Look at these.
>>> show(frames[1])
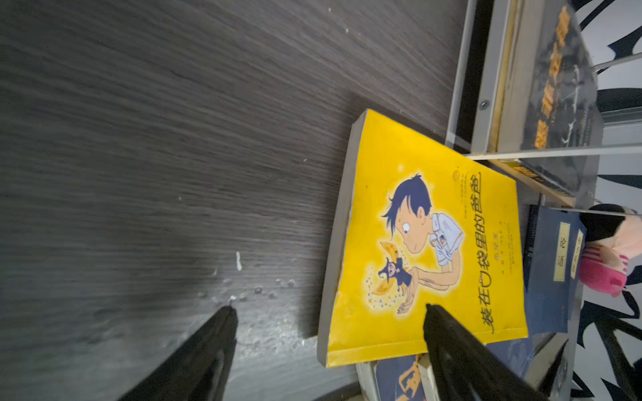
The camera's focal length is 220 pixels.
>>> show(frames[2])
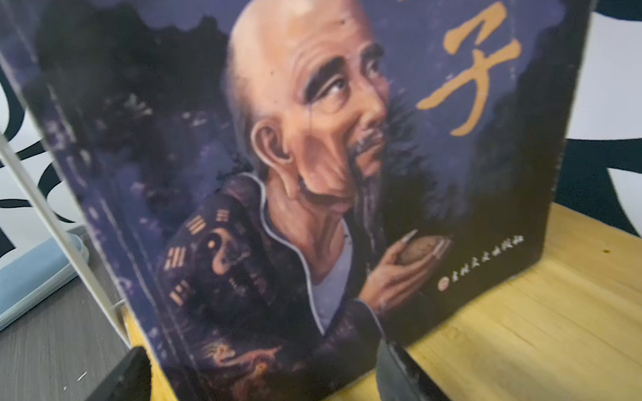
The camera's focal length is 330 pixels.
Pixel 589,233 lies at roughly 6.6 inches from the camera.
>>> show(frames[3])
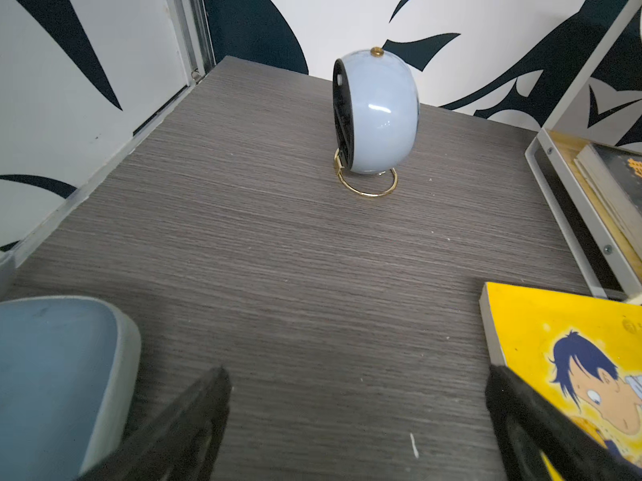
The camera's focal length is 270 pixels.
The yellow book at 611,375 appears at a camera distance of 6.0 inches.
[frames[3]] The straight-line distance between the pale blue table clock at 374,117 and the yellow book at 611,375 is 8.8 inches.
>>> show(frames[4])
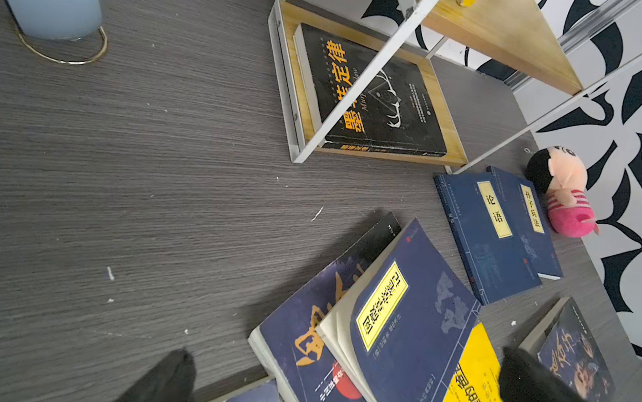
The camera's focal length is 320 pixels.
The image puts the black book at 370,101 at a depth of 15.5 inches.
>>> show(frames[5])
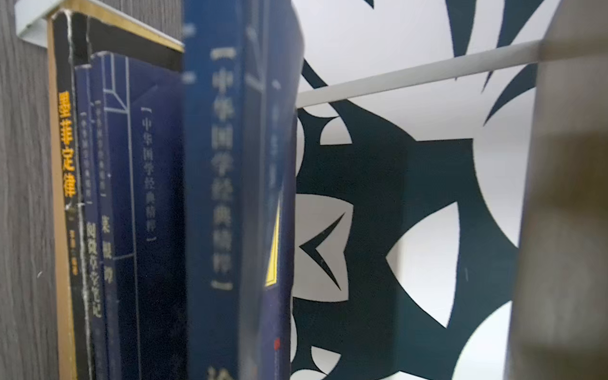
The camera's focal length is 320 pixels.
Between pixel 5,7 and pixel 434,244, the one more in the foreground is pixel 5,7.
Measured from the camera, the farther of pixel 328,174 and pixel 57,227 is pixel 328,174.
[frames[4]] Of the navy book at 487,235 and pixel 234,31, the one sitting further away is the navy book at 487,235.
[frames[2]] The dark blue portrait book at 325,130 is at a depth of 3.3 inches.
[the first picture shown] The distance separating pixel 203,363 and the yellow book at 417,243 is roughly 5.8 inches.
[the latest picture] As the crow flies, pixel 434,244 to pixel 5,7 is 14.8 inches.
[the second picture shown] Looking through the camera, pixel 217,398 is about 3.8 inches away.
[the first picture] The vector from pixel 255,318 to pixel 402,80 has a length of 7.2 inches.
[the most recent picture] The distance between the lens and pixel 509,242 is 13.6 inches.
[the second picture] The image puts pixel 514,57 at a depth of 4.1 inches.
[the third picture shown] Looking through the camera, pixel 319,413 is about 5.8 inches away.
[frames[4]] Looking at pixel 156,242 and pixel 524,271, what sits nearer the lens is pixel 156,242.
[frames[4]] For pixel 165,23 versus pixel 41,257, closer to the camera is pixel 41,257.
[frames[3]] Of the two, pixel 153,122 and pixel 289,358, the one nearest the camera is pixel 289,358.
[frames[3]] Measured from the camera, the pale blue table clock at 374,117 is 7.1 inches away.
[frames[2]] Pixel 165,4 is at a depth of 2.3 inches.
